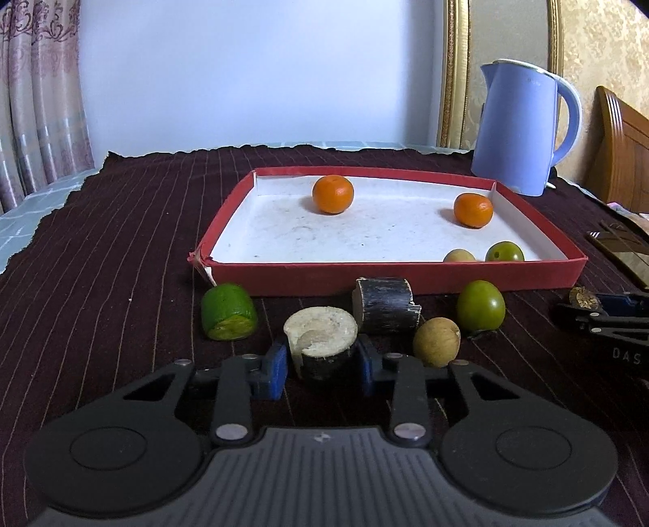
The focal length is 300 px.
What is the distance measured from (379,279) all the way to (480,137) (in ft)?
1.496

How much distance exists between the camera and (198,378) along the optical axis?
0.297ft

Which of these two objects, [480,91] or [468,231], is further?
[480,91]

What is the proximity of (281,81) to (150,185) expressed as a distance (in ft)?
1.854

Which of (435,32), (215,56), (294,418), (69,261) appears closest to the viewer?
(294,418)

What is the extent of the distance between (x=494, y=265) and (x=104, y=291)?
30.3cm

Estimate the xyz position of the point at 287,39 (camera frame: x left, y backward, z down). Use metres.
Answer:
(0.099, -0.684, -0.661)

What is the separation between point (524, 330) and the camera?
0.588 ft

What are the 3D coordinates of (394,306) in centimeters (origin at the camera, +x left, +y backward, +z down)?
(-4.0, -16.6, 2.0)

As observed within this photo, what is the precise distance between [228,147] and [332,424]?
582 mm

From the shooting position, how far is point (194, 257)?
186mm

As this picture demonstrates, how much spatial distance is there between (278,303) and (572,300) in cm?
22.7

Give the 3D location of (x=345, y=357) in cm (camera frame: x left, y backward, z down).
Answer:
(-1.0, -12.8, 3.8)

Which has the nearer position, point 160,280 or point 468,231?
point 160,280

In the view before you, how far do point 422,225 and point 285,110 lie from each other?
70.6 centimetres

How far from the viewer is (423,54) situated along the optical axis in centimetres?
68.9

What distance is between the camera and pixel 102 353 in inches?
6.06

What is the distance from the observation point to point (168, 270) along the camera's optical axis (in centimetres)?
23.0

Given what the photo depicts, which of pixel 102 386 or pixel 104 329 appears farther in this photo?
pixel 104 329

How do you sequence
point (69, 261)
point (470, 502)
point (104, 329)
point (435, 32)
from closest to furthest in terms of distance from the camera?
point (470, 502)
point (104, 329)
point (69, 261)
point (435, 32)

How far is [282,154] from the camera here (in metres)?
0.529

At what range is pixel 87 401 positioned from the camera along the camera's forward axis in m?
0.123

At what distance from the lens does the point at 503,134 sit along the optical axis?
407mm
